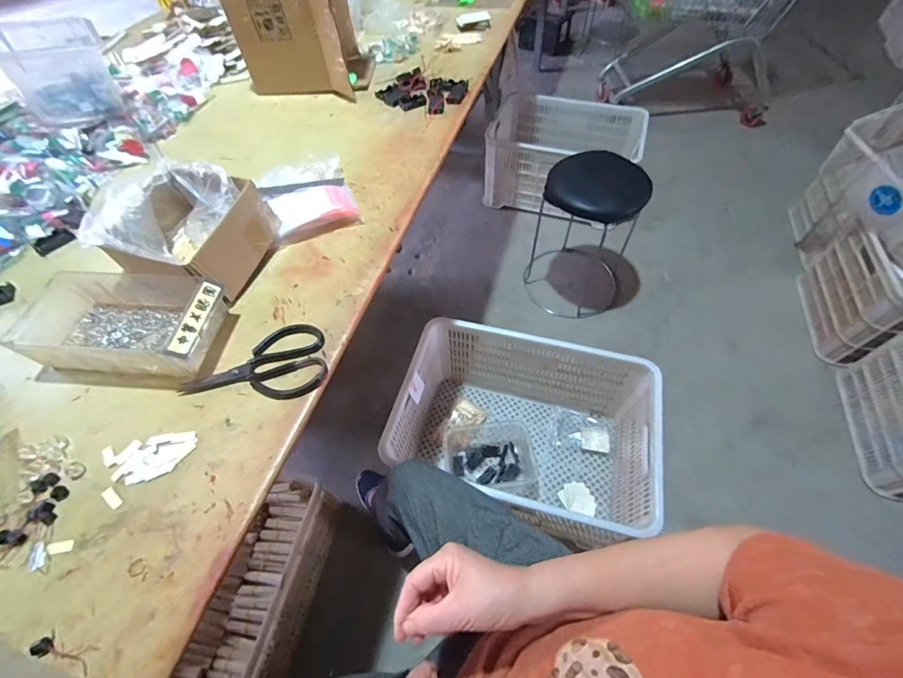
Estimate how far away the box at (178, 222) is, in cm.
60.3
